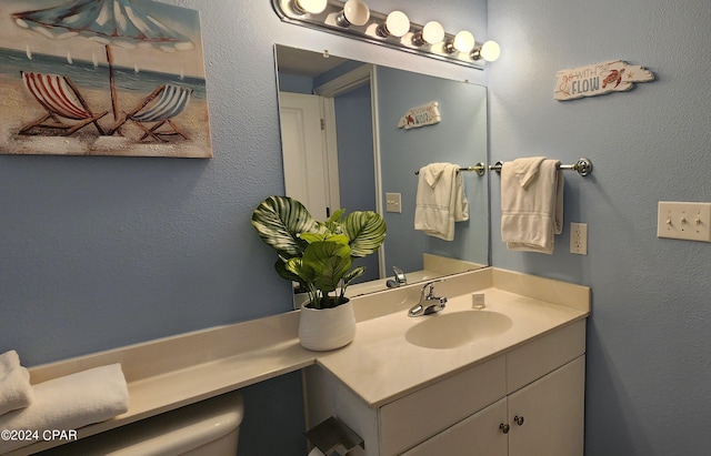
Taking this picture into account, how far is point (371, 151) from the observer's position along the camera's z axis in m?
1.52

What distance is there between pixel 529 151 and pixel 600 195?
0.34 m

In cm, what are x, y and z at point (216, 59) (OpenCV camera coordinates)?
(-42, -50, 112)

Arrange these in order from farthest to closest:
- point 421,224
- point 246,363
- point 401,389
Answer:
1. point 421,224
2. point 246,363
3. point 401,389

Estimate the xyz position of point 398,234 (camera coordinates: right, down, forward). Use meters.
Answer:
(0.18, 0.03, 1.60)

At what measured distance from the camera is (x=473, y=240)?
5.89 feet

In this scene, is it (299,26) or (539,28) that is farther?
(539,28)

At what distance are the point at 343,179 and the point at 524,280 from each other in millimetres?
930

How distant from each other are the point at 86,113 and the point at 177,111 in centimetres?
21

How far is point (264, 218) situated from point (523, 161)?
3.49ft

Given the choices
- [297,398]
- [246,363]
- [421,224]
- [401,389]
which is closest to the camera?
[401,389]

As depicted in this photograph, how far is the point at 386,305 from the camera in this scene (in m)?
1.49

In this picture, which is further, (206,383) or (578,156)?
(578,156)

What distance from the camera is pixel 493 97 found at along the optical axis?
5.65 ft

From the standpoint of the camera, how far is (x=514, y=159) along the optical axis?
5.41 ft

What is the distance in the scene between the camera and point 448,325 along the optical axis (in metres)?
1.50

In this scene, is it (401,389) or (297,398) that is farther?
(297,398)

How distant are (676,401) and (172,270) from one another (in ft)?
5.48

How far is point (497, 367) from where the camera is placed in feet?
3.79

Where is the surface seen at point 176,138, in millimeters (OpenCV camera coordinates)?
(-510, -256, 1062)

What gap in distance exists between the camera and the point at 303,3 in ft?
3.90

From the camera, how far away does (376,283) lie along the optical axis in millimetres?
1515

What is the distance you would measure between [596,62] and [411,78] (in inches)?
26.2
